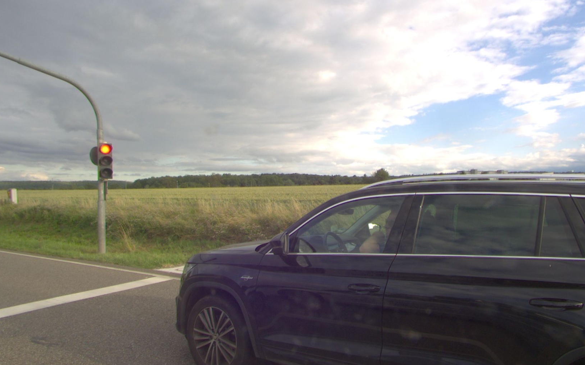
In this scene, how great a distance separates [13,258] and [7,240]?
20.7 ft

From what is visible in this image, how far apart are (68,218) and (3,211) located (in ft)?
30.0

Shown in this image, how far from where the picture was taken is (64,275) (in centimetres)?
756

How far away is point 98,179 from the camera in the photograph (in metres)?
11.4

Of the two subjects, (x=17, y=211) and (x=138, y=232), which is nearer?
(x=138, y=232)

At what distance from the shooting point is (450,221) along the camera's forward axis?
231cm

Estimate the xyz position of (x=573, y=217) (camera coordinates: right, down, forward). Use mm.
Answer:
(1517, 182, 1884)

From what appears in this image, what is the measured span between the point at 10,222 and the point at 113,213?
11.1m

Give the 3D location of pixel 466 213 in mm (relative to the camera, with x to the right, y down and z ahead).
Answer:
(1138, 195, 2286)

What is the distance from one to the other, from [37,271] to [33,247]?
564 cm

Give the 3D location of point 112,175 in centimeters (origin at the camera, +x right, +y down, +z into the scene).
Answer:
(-585, -19, 1158)

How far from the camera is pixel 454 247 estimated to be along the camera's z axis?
251cm

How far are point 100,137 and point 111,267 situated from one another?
16.3ft

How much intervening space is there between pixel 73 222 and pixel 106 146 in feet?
32.2

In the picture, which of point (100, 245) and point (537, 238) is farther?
point (100, 245)

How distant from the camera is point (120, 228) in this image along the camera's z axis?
1611 cm

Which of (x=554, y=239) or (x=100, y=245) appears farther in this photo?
(x=100, y=245)

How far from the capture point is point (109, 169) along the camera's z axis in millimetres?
11492

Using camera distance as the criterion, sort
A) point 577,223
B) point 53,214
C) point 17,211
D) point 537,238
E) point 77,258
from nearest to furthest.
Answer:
point 577,223 → point 537,238 → point 77,258 → point 53,214 → point 17,211

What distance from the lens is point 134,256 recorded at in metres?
9.89

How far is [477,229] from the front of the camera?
199cm

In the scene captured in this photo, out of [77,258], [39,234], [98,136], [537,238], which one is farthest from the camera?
[39,234]

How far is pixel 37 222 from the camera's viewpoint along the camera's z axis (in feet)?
69.0
